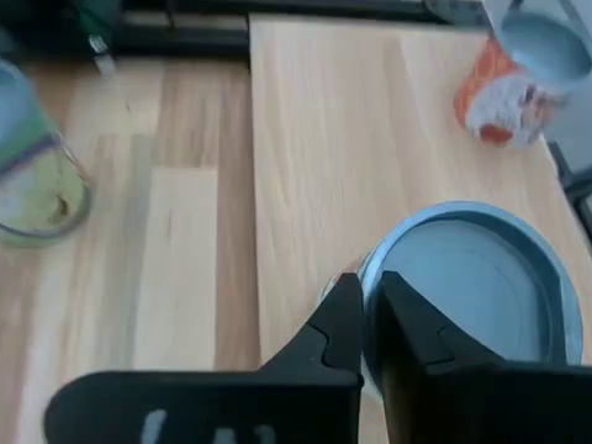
Measured from the camera, the wooden shelf located at (368, 111) is 9.1 inches away.
In this photo, of pixel (173, 28) and the pale-topped green can located at (6, 154), the more distant one is pixel (173, 28).
The picture puts pixel (88, 232) at a depth of 9.3 inches.
